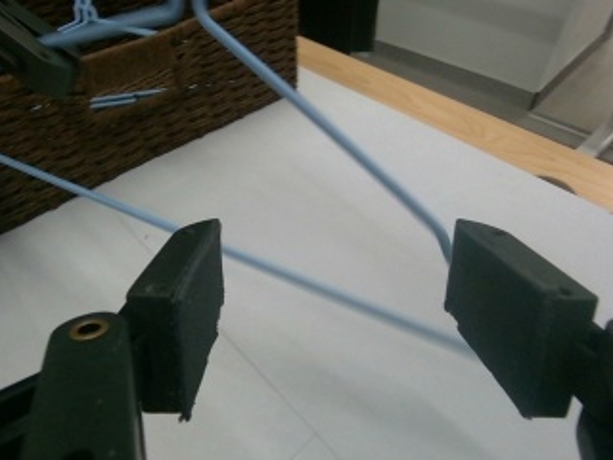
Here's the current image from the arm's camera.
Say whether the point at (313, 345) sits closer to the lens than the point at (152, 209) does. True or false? true
